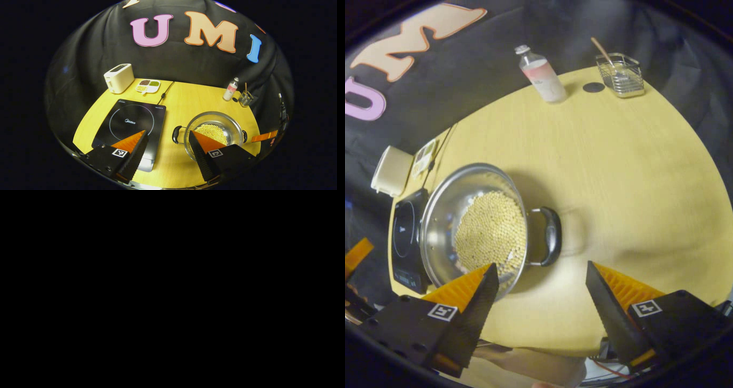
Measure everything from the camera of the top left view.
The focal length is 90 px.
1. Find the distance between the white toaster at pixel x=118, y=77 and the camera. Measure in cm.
~44.3 cm
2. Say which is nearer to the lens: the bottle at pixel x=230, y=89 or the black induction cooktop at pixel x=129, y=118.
the black induction cooktop
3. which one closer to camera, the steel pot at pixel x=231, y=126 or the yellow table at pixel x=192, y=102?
the steel pot
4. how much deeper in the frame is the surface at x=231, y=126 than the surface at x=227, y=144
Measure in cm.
~3.6 cm
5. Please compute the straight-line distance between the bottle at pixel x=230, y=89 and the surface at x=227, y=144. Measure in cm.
~35.7 cm
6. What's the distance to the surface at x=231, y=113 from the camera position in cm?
~39.1 cm
